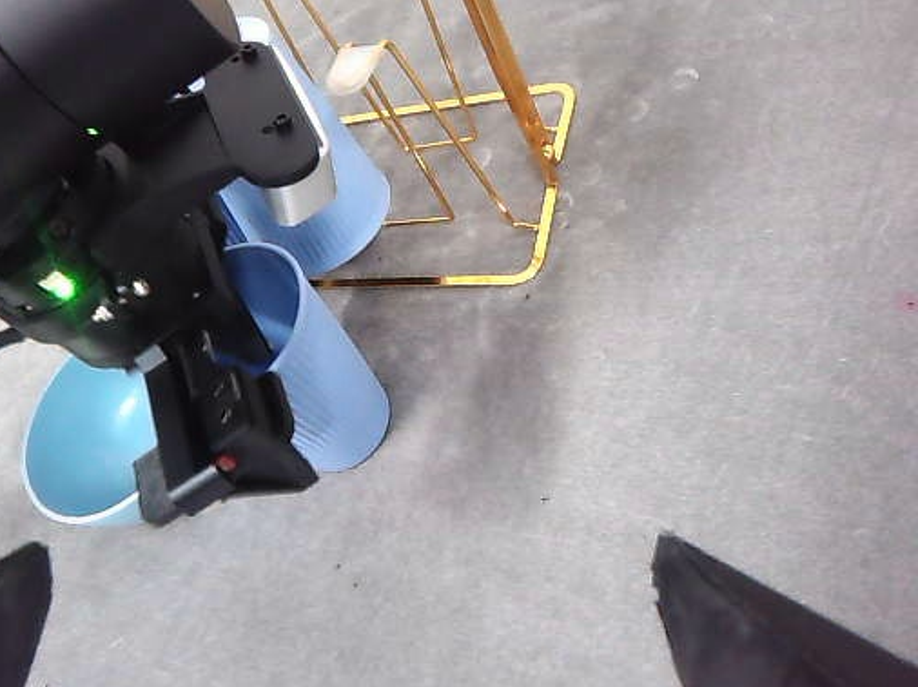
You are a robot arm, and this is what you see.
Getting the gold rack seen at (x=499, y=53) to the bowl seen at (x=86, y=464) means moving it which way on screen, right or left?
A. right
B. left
B
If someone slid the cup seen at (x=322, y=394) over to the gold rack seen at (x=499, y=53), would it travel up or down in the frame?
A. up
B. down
A
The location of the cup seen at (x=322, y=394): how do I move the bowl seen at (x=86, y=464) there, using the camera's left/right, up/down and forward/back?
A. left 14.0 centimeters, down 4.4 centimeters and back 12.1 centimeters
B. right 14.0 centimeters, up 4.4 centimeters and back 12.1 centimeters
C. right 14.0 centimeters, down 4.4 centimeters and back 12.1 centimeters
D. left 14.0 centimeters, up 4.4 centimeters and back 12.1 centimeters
B
